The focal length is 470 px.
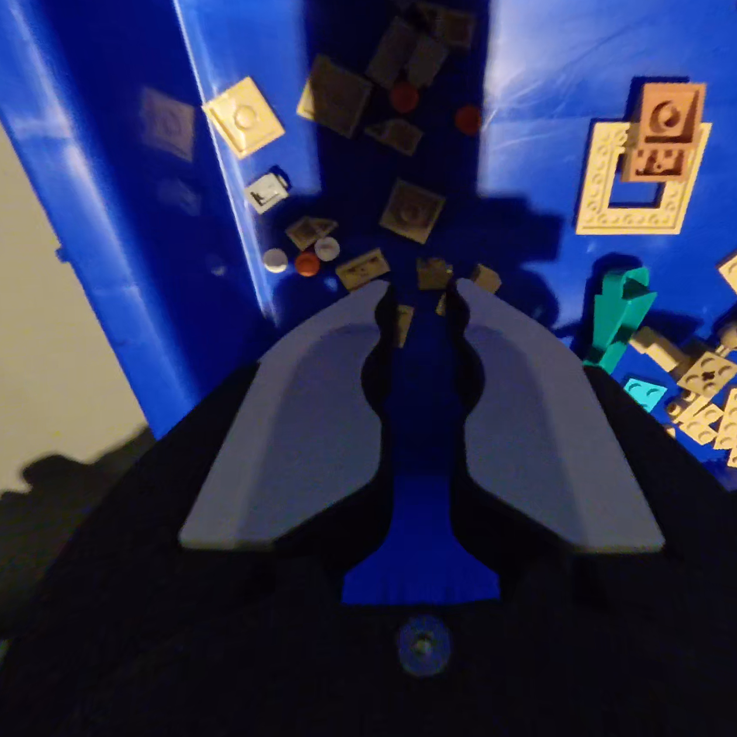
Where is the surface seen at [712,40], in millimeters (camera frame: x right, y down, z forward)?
(90, -86, 104)

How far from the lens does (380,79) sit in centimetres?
11.7

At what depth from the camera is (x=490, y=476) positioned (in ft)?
0.238

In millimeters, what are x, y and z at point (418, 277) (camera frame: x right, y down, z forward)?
(17, -30, 146)

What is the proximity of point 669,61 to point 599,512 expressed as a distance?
0.391ft

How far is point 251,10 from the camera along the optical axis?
4.47 inches

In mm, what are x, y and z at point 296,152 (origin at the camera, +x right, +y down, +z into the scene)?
(-20, -64, 134)

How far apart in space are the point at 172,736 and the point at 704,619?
0.190 ft

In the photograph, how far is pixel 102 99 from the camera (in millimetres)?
95

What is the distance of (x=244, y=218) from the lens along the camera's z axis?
148 mm

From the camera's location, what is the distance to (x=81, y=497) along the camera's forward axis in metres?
0.240

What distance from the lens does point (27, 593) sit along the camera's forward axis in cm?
29.2

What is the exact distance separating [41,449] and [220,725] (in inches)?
8.31

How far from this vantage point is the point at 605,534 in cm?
6.4

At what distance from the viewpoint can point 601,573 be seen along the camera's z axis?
60 mm
